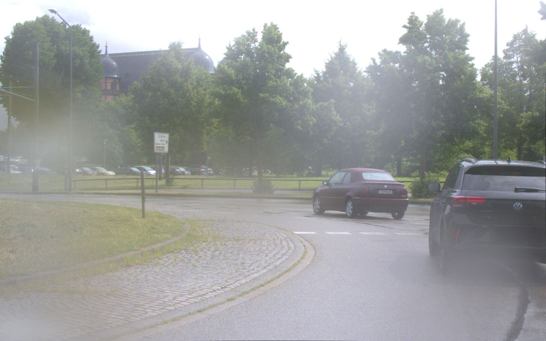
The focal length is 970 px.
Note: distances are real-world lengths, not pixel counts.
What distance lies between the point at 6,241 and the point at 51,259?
2608 millimetres

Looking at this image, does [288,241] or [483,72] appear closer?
[288,241]

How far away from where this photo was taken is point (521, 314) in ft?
31.5

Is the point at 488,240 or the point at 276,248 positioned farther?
the point at 276,248

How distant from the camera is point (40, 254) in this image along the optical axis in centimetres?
1182

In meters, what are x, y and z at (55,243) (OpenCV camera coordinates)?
(-2.99, 1.06, 13.53)

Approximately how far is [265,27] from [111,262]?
43.2 meters

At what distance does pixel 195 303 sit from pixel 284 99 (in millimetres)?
41771

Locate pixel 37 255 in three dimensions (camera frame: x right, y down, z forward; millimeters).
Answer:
(-2811, 1061, 11703)

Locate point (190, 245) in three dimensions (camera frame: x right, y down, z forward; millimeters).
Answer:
(-1238, 1201, 15029)

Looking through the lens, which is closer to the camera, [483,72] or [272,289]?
[272,289]

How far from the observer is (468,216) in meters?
12.2

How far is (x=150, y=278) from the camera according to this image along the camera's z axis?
1112 cm

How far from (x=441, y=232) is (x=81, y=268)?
449 centimetres

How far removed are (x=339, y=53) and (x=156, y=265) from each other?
161ft

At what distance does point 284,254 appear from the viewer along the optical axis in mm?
14360

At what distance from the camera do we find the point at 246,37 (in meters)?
53.4

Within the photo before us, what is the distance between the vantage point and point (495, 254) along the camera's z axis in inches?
478

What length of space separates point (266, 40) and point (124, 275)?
43.6m

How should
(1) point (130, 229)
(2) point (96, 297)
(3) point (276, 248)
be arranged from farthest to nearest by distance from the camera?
(1) point (130, 229), (3) point (276, 248), (2) point (96, 297)

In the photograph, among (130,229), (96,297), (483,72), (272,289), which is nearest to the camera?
(96,297)

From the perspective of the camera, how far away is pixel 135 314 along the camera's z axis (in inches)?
343

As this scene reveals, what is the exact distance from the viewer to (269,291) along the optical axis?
35.3ft
